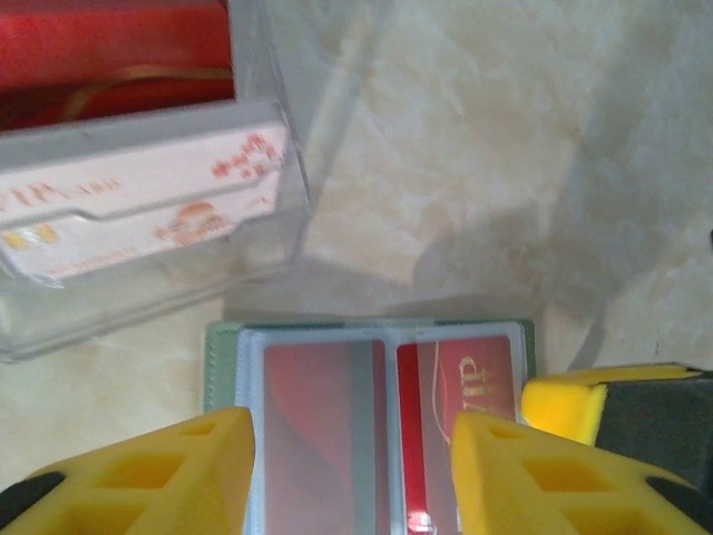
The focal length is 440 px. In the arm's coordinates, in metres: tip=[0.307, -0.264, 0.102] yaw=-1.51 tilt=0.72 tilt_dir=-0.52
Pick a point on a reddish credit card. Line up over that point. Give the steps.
Reddish credit card: at (447, 376)
Going straight down, the gripper lands at: (261, 387)
Gap right in the image: about 0.079 m
Gap up in the image: about 0.001 m
Image right, in the arm's axes = (cos(yaw), sin(yaw)) = (cos(-1.51), sin(-1.51)) = (0.061, -0.998)
Image up, in the arm's axes = (-sin(yaw), cos(yaw)) = (0.998, 0.061)
Move = gap right * image right + gap up * image up = 0.079 * (0.061, -0.998) + 0.001 * (0.998, 0.061) = (0.006, -0.079) m
Target = tip + move = (0.307, -0.264) + (0.006, -0.079) = (0.313, -0.343) m
Length of the move = sqrt(0.006^2 + (-0.079)^2) = 0.079 m
Lined up before the move (within 0.02 m)? 0.079 >= 0.02, so no
